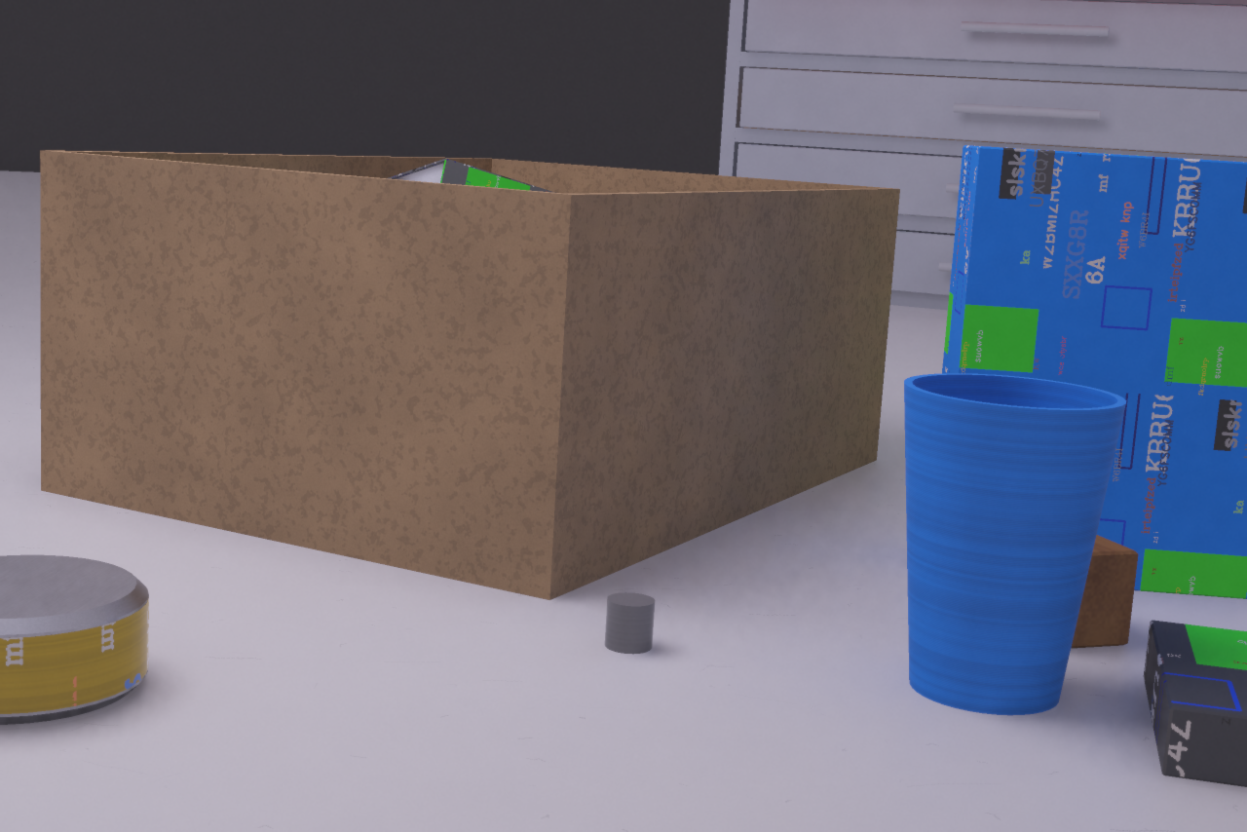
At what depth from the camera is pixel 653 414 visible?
76.5 centimetres

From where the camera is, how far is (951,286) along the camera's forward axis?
0.811 m

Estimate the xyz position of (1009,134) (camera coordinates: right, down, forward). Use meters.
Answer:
(0.452, -0.329, 1.947)

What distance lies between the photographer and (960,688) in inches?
23.45

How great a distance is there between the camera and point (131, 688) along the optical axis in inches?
21.91

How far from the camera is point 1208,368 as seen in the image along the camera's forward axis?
29.67 inches

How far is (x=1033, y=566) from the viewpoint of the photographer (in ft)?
1.899

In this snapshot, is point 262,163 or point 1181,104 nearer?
point 262,163

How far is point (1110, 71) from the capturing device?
1910 millimetres

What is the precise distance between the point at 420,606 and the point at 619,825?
0.221 metres

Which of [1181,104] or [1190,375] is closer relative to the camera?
[1190,375]

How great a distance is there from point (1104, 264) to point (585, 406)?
0.244m

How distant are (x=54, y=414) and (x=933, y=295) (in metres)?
1.365

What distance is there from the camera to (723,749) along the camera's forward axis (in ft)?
1.789

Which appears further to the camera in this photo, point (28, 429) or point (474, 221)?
point (28, 429)

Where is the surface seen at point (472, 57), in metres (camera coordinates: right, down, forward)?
(-0.400, -0.945, 4.398)

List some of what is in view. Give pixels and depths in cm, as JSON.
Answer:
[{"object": "cap", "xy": [629, 623], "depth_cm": 63.5}]

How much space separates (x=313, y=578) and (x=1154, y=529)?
382mm
